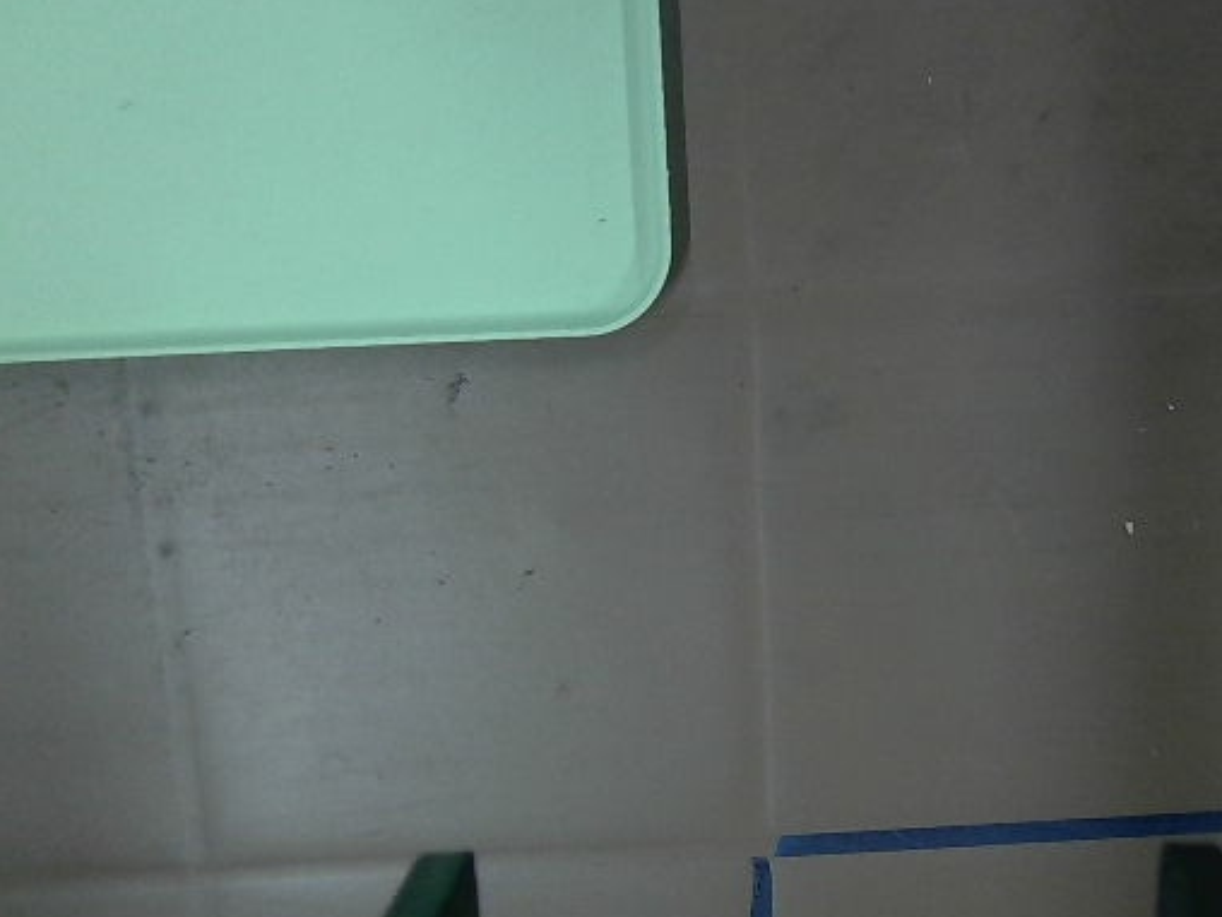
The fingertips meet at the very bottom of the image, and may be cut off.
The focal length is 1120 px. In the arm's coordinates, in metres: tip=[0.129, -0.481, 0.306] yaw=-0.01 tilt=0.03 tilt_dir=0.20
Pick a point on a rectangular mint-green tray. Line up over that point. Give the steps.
Rectangular mint-green tray: pixel (260, 121)
Where the gripper would land: (741, 542)
Offset right in the image ≈ -0.183 m
Offset up in the image ≈ 0.171 m
Image right, in the arm's axes = (cos(yaw), sin(yaw)) = (cos(-0.01), sin(-0.01)) = (1.000, -0.010)
Image up, in the arm's axes = (-sin(yaw), cos(yaw)) = (0.010, 1.000)
Move = offset right × image right + offset up × image up = -0.183 × (1.000, -0.010) + 0.171 × (0.010, 1.000) = (-0.181, 0.173) m
Target = tip + move = (0.129, -0.481) + (-0.181, 0.173) = (-0.052, -0.308) m
Length of the move = √((-0.181)² + 0.173²) = 0.250 m
Lined up before moving (within 0.02 m)? 0.250 ≥ 0.02, so no
